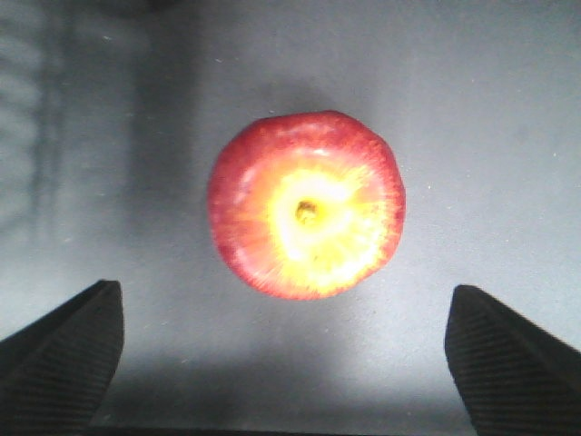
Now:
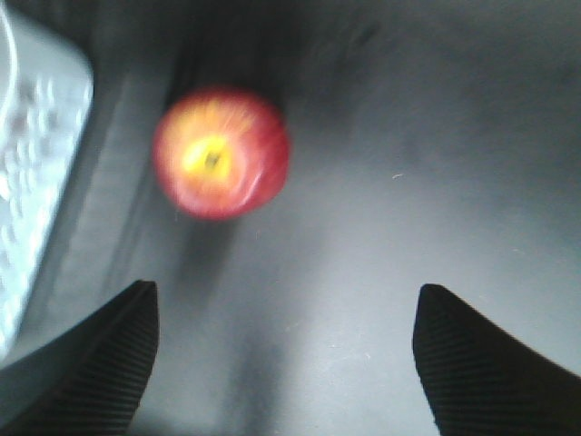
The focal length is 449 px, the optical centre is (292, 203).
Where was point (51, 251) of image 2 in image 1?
out of view
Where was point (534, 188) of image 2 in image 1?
out of view
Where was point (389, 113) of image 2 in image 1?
out of view
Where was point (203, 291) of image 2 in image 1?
[174, 137]
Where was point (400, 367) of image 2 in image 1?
[484, 187]
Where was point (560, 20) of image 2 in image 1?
out of view
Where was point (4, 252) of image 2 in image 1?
out of view
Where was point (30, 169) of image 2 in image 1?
out of view
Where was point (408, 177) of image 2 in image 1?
out of view
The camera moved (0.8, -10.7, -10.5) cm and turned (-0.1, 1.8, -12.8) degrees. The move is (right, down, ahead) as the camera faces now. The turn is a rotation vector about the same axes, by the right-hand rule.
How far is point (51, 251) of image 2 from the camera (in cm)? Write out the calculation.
Same point in image 1: out of view, so can't triangulate
Estimated depth ≈ 31.3 cm
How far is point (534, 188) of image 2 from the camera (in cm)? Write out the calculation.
Same point in image 1: out of view, so can't triangulate
Estimated depth ≈ 31.4 cm
